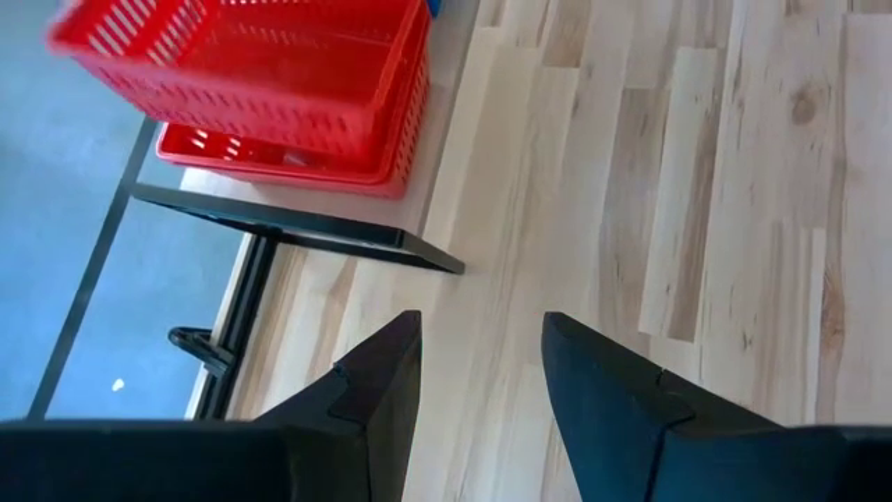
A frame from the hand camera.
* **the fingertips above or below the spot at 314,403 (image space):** above
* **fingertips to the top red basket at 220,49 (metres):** 0.295
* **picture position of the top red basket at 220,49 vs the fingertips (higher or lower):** higher
